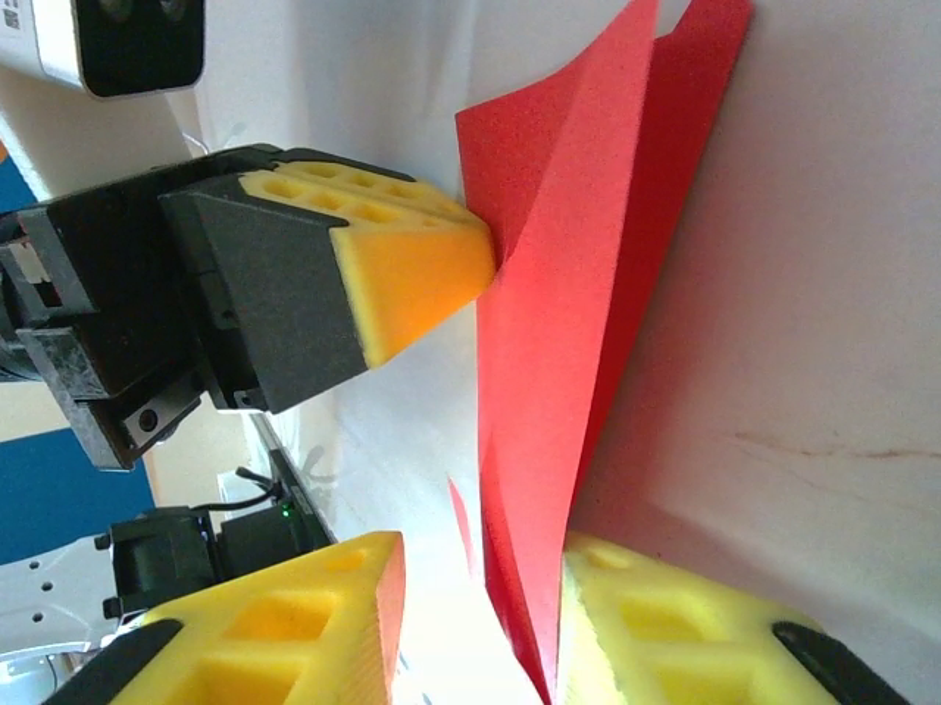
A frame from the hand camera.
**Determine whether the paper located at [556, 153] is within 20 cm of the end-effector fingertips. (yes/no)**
Yes

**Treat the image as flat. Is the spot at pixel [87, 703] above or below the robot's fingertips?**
Below

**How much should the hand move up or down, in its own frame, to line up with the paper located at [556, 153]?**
Up 5.5 cm

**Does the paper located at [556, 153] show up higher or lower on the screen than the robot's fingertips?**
Higher

